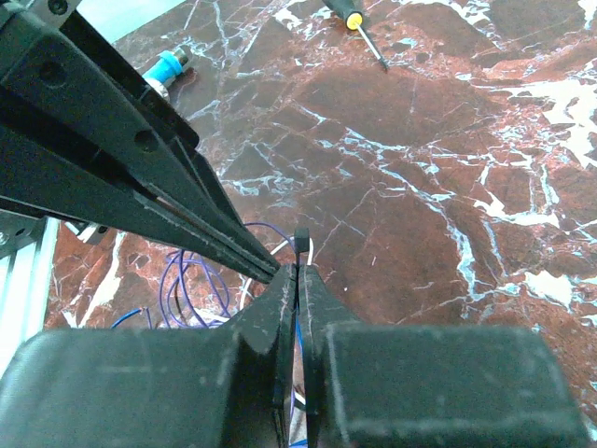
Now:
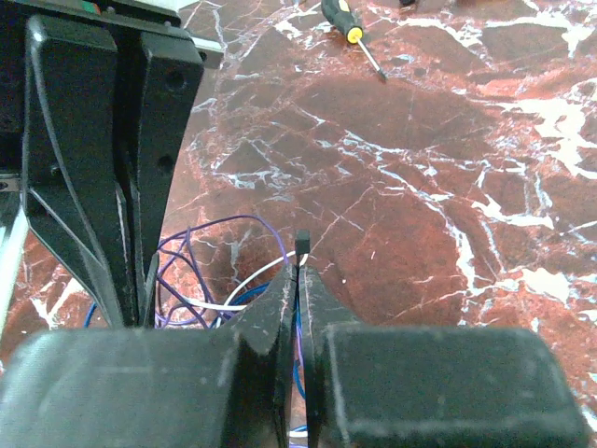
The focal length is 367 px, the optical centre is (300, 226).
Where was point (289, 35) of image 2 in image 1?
[289, 25]
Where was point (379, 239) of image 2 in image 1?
[379, 244]
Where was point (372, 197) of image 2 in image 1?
[373, 199]
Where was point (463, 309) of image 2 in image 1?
[462, 315]
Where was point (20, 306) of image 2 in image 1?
[54, 319]
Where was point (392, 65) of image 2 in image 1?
[393, 52]
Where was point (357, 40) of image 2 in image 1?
[357, 27]
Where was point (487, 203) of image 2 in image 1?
[490, 202]
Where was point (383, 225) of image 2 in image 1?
[384, 229]
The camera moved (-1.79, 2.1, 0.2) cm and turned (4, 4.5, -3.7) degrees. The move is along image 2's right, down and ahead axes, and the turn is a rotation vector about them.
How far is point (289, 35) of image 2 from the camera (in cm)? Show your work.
Same point in image 1: (289, 25)
Lens distortion: small
Corrected for the turn = (289, 25) rotated by (-4, -4.5, 3.7) degrees = (273, 55)
Parallax in y = 55 - 35 = 20 px
Pixels from centre = 55 - 226 = -171 px
Depth = (focal length * move down - pixels from centre * move ahead) / parallax = (367 * 2.1 - (-171) * 0.2) / 20 = (770.7 - (-34.2)) / 20 = 804.9 / 20 = 40.2 cm
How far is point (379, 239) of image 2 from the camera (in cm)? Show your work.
Same point in image 1: (379, 244)
Lens distortion: small
Corrected for the turn = (379, 244) rotated by (-4, -4.5, 3.7) degrees = (348, 274)
Parallax in y = 274 - 239 = 35 px
Pixels from centre = 274 - 226 = 48 px
Depth = (focal length * move down - pixels from centre * move ahead) / parallax = (367 * 2.1 - 48 * 0.2) / 35 = (770.7 - 9.6) / 35 = 761.1 / 35 = 21.7 cm
